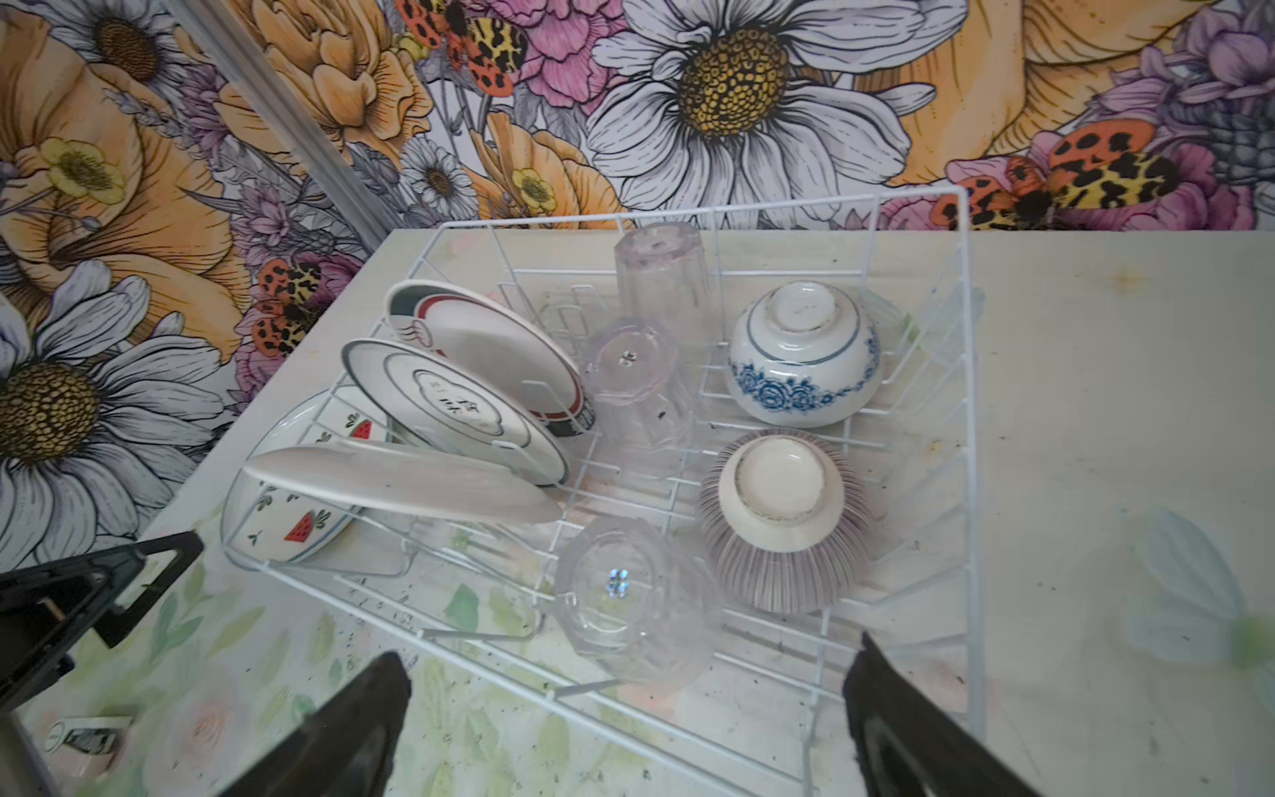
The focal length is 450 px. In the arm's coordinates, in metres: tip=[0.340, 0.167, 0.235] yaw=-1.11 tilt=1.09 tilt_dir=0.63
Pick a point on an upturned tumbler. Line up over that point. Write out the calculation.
Upturned tumbler: pixel (631, 600)
Spot straight below the gripper: (733, 723)
Gap right in the image ≈ -0.031 m
Gap up in the image ≈ 0.044 m
Image right, in the arm's axes = (cos(yaw), sin(yaw)) = (cos(-1.11), sin(-1.11)) = (0.445, -0.896)
Image up, in the arm's axes = (-sin(yaw), cos(yaw)) = (0.896, 0.445)
Move = gap right * image right + gap up * image up = -0.031 * (0.445, -0.896) + 0.044 * (0.896, 0.445) = (0.026, 0.047) m
Goal = tip + move = (0.340, 0.167) + (0.026, 0.047) = (0.366, 0.214) m
Length of the move = sqrt(0.026^2 + 0.047^2) = 0.054 m
Lined up before the move (within 0.02 m)? 0.054 >= 0.02, so no
